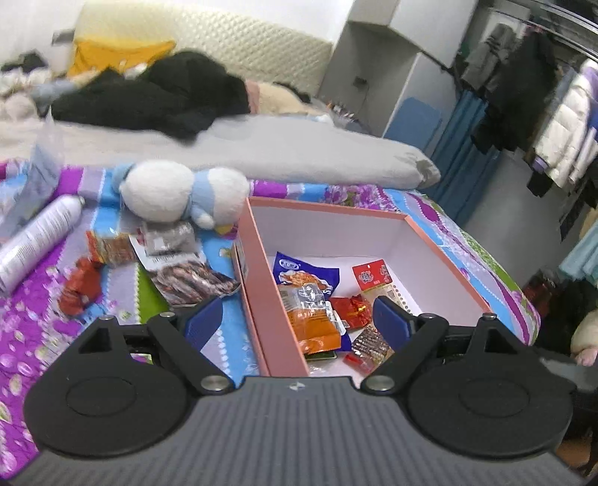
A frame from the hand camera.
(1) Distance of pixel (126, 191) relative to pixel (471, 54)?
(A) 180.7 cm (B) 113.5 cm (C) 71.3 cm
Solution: A
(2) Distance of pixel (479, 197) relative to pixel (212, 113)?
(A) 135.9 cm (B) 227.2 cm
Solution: B
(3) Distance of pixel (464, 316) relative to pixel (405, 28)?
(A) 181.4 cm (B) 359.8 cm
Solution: A
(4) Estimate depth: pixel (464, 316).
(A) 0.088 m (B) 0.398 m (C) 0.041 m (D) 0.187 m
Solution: B
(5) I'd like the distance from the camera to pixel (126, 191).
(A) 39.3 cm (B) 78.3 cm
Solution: A
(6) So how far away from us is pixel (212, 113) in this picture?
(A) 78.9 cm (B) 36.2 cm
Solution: A
